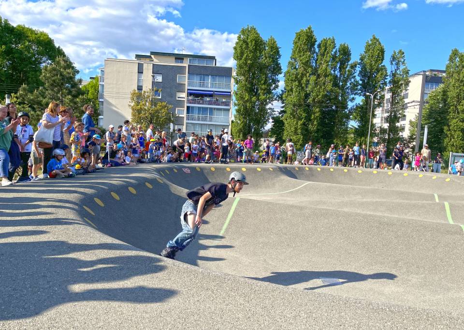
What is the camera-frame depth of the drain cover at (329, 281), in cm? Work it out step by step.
Edge pixels: (320, 280), (341, 282)
Real span parallel to the image plane ≈ 36.3 cm
Span in the image = √((341 − 320)² + (282 − 280)²) = 21 px
Focal length ≈ 330 px
Distance = focal length × real span / span in the image = 330 × 36.3 / 21 = 570.4 cm
